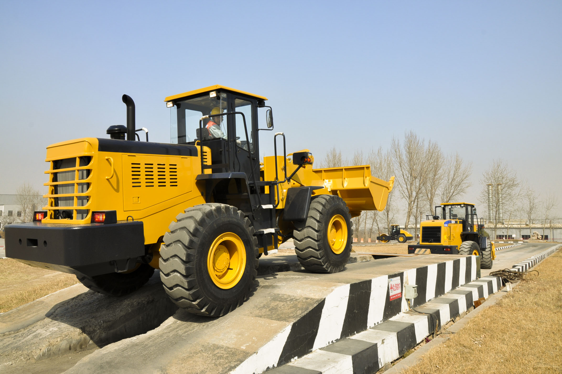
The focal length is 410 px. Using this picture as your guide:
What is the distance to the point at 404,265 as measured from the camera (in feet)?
23.5

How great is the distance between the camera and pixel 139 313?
587 cm

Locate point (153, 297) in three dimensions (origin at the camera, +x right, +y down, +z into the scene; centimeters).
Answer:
(-188, 162, 600)

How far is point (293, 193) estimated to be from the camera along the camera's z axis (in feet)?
21.6

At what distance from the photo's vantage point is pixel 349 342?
4512 millimetres

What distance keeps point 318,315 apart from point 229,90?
3.48m

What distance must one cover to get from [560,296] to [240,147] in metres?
6.74

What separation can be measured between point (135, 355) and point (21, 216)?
67.5 m

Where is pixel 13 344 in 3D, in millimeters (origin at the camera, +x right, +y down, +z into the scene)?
(-3512, 2061, 5332)

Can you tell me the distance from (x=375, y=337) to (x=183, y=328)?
2.17m

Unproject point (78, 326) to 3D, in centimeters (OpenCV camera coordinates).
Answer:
(-276, 190, 554)

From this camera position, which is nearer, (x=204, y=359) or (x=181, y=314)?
(x=204, y=359)

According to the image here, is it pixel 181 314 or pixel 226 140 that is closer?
pixel 181 314

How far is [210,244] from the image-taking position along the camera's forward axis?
4453 mm

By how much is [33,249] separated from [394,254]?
27.6 ft

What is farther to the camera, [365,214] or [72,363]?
[365,214]

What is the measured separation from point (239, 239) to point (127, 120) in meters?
2.20

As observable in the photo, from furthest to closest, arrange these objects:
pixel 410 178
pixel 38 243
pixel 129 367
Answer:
pixel 410 178 > pixel 38 243 > pixel 129 367

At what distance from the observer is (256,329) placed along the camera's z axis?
3959 mm

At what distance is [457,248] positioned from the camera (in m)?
14.0

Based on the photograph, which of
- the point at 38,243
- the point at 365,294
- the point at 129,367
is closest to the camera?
the point at 129,367

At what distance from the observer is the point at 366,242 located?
127ft

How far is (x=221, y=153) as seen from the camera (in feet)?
19.2
